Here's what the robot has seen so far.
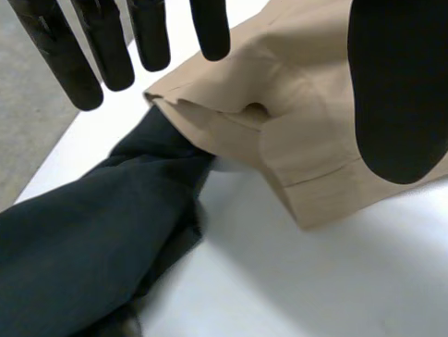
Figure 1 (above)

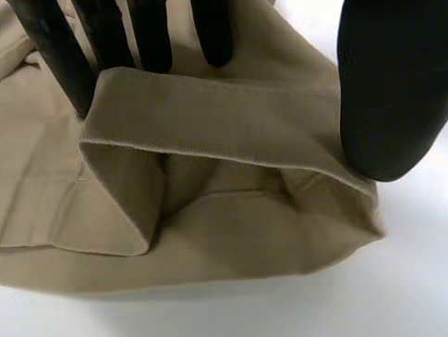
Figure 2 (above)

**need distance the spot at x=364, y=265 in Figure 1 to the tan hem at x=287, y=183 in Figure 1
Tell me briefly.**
They're about 6.3 centimetres apart.

